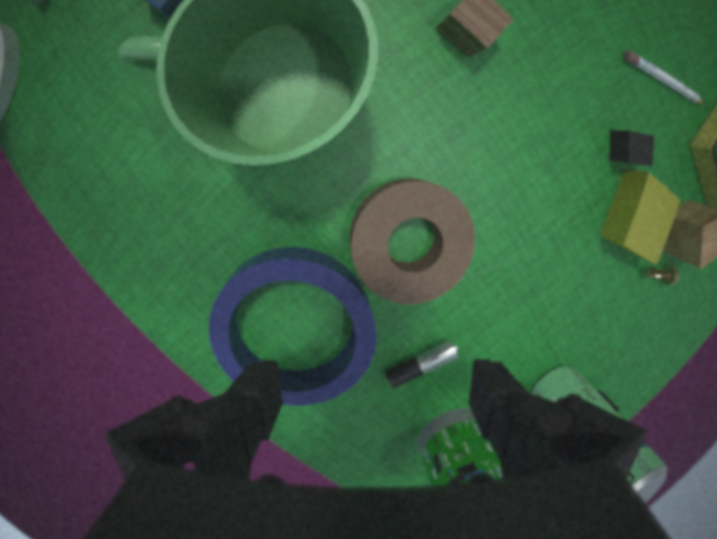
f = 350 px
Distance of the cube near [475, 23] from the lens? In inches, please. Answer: 5.8 inches
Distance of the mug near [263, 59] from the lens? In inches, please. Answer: 6.5 inches
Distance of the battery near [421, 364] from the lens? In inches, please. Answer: 9.0 inches
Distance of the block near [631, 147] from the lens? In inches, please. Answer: 7.1 inches
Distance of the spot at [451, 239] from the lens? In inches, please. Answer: 7.6 inches
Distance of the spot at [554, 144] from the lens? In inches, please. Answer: 7.8 inches
